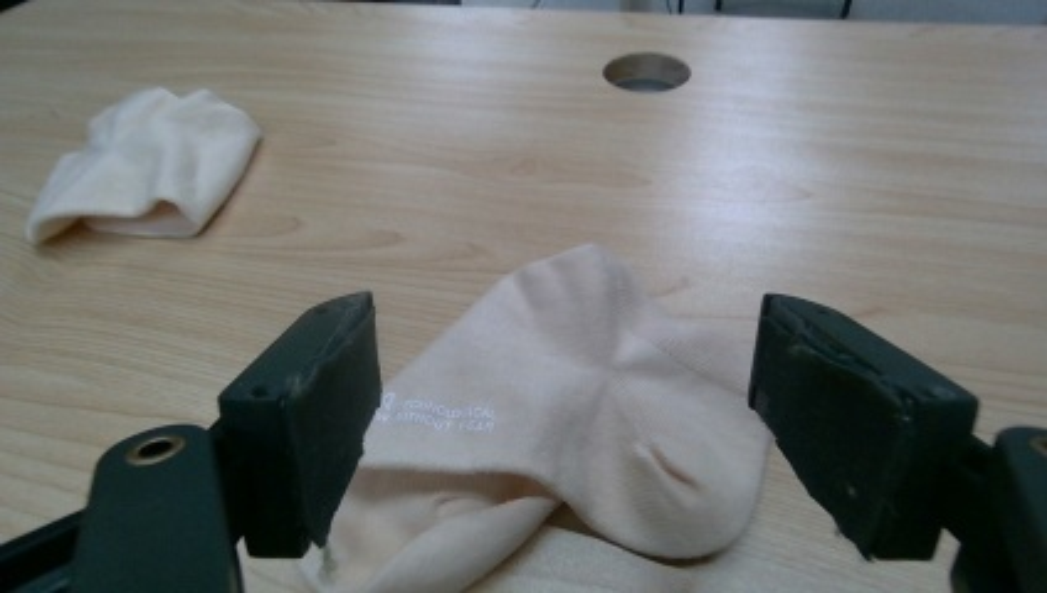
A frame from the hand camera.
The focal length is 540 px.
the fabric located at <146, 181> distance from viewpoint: 23.7 cm
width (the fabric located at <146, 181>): 9.5 cm
